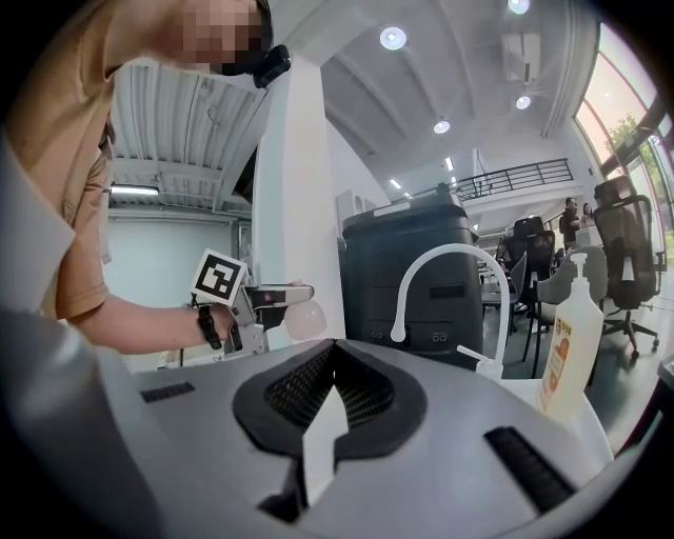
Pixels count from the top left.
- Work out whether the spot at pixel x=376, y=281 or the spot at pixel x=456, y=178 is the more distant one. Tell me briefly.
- The spot at pixel x=456, y=178 is the more distant one.
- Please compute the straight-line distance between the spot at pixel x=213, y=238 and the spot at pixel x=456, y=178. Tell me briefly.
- About 6.84 m.
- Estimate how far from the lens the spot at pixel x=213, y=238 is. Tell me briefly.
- It's about 3.23 m away.
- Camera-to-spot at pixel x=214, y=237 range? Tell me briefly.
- It's roughly 3.25 m from the lens.
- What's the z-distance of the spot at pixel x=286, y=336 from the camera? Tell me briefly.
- It's roughly 0.47 m from the lens.
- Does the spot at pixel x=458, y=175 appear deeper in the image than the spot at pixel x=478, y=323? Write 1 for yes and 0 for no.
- 1
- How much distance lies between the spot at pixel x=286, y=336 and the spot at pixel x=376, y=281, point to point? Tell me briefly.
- ~0.38 m
